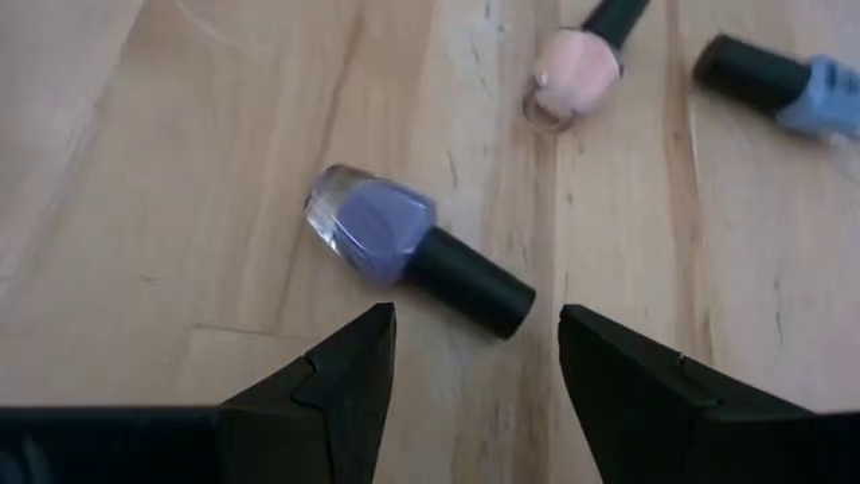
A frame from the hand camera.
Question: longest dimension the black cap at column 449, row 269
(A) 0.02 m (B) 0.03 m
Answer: (B)

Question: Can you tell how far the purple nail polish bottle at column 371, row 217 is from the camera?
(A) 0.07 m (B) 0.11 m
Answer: (B)

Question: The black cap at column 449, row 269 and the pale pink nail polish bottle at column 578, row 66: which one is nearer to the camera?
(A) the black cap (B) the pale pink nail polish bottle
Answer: (A)

